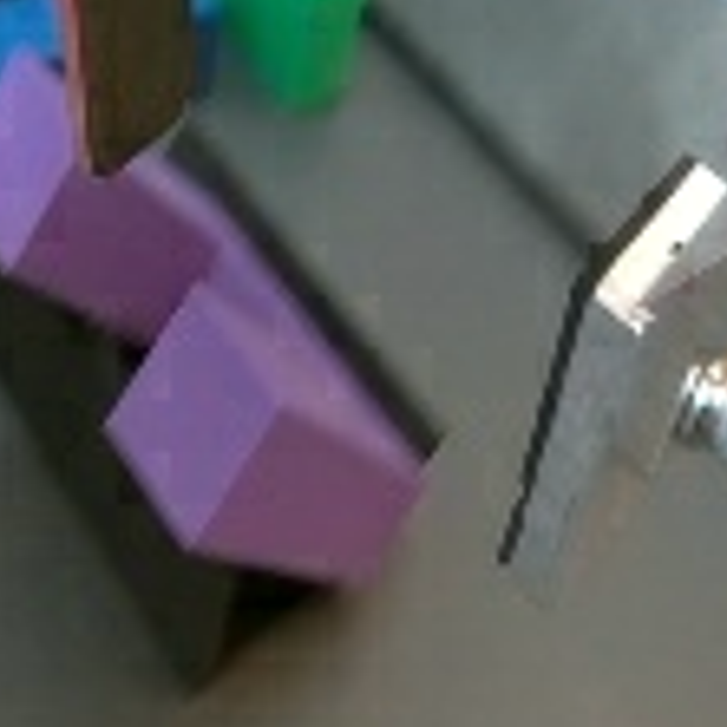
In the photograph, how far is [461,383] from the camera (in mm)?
367

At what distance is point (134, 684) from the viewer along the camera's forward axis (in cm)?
26.4

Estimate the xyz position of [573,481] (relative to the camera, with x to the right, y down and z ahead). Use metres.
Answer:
(0.024, 0.011, 0.123)

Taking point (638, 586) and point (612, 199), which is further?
point (612, 199)

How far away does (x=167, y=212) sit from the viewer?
263 mm

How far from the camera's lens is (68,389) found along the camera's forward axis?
10.65 inches

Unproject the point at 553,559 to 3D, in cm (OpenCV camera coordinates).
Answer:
(2.3, 1.9, 13.0)

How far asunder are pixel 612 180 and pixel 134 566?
242 millimetres

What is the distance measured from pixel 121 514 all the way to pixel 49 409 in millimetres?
35

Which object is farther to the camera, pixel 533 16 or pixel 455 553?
pixel 533 16

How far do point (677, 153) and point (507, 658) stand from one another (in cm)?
18.8

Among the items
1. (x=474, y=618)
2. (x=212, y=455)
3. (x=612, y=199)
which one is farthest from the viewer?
(x=612, y=199)

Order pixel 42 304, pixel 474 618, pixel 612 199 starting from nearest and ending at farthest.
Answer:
pixel 42 304 < pixel 474 618 < pixel 612 199

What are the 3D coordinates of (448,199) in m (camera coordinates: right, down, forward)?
(0.033, -0.048, 0.424)

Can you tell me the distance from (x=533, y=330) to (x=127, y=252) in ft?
0.604

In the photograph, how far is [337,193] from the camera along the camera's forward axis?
0.406 meters

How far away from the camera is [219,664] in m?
0.274

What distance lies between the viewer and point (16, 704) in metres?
0.250

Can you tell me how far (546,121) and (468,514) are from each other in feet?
0.523

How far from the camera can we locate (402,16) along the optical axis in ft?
1.544

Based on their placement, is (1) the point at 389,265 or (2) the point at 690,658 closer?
(2) the point at 690,658

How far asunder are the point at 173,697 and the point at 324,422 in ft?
0.269

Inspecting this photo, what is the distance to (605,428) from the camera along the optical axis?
4.60 inches
